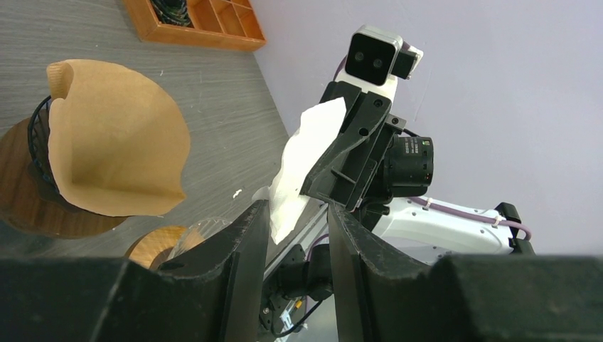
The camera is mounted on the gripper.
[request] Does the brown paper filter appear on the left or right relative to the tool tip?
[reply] left
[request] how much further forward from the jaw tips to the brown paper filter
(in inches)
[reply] 3.6
